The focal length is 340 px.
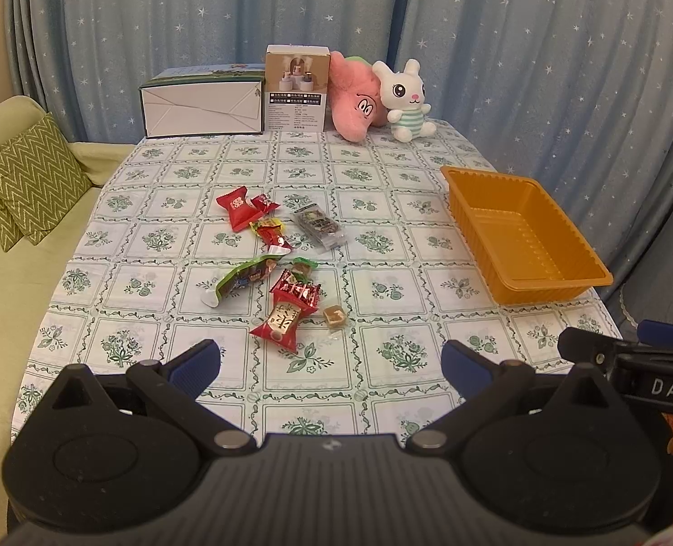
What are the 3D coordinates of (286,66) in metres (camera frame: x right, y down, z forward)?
(-0.101, -0.418, 0.590)

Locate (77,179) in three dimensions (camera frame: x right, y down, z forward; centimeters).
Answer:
(-97.3, -34.5, 96.2)

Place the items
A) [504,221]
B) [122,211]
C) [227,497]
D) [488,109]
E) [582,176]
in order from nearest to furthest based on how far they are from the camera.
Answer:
[227,497], [122,211], [504,221], [488,109], [582,176]

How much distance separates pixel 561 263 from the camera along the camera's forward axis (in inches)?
18.17

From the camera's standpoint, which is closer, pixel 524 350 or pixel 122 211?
pixel 524 350

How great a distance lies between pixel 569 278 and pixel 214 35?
3.522ft

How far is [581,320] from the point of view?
397mm

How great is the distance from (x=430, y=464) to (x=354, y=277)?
362mm

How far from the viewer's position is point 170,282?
0.375 m

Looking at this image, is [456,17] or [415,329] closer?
[415,329]

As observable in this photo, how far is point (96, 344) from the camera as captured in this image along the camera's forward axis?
0.299 metres

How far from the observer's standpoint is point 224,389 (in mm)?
296

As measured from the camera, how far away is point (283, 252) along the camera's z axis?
0.397m

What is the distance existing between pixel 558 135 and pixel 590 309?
75.9 cm

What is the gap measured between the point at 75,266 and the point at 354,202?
0.433 m

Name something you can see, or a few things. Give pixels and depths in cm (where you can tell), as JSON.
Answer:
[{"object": "red pack", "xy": [235, 206], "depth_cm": 45.1}, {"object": "white bunny plush", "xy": [406, 100], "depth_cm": 64.6}, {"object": "green pack", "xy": [243, 277], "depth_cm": 36.7}, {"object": "zigzag cushion", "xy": [29, 179]}, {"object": "large red-and-gold pack", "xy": [286, 317], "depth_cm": 32.8}, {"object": "orange tray", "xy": [562, 287], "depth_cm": 35.3}]

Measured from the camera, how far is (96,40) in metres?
0.769

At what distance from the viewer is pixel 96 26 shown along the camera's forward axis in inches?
28.64
